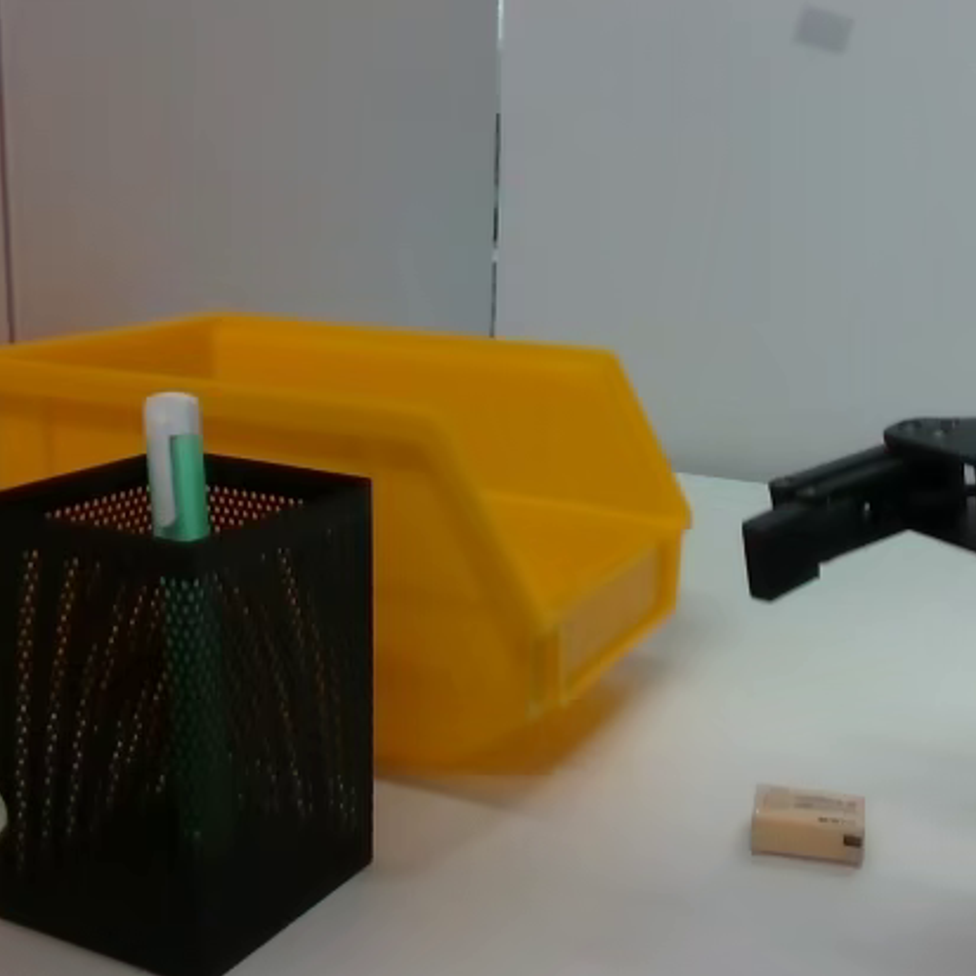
Q: Measure the eraser for me, longest side. In centimeters, please. Leave out the unit.
A: 3.2
Q: between the pen holder and the trash can which is further from camera
A: trash can
